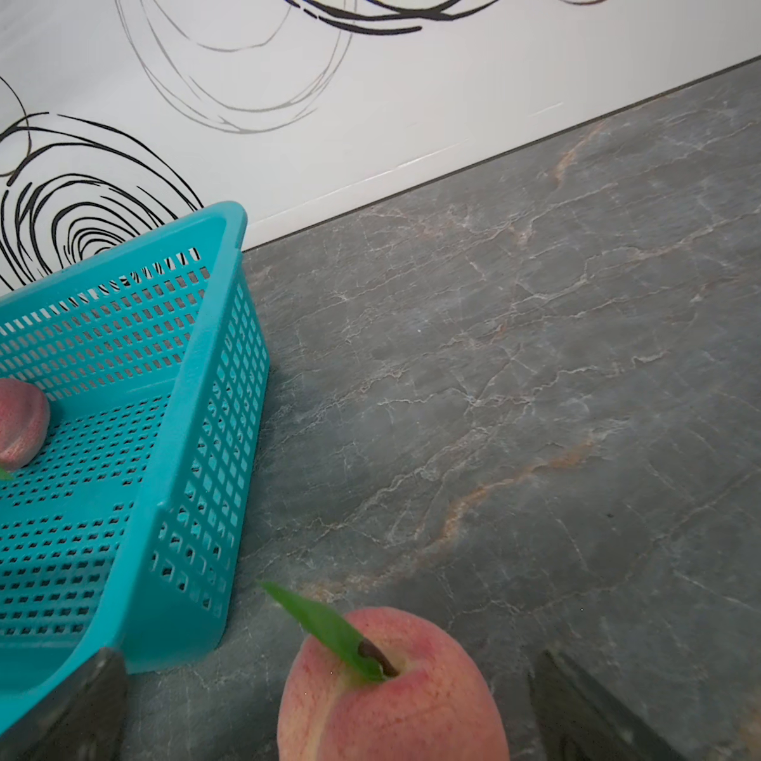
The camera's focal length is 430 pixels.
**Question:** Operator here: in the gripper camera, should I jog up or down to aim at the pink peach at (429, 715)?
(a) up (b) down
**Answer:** (b) down

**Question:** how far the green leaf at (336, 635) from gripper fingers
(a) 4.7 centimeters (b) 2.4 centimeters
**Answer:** (a) 4.7 centimeters

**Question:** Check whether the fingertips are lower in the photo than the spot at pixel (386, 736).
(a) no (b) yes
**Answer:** (a) no

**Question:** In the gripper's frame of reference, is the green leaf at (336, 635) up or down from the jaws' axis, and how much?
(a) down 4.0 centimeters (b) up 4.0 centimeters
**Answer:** (a) down 4.0 centimeters

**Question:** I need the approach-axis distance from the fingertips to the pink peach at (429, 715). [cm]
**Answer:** 0.5 centimeters

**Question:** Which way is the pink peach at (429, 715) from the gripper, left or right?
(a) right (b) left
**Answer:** (a) right

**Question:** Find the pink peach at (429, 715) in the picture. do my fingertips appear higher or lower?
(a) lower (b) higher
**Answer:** (b) higher

